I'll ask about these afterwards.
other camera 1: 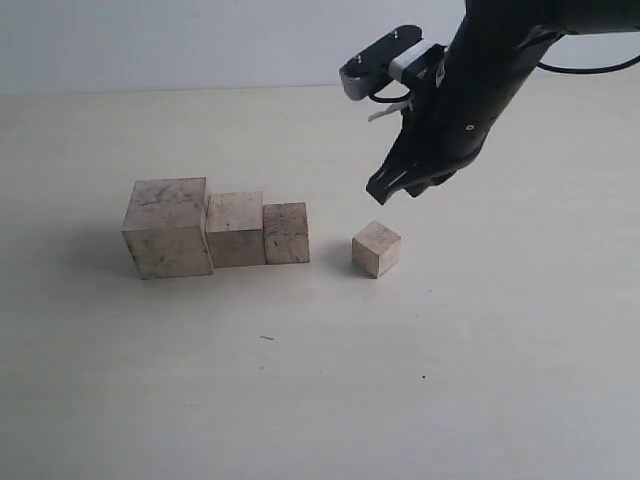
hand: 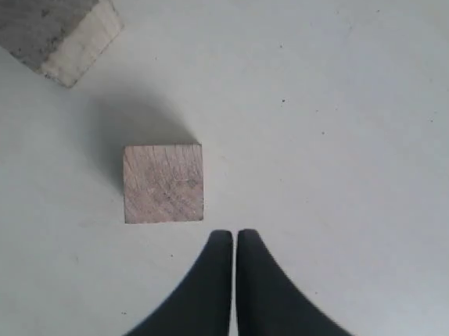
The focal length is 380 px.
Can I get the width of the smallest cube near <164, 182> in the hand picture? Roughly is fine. about 4 cm
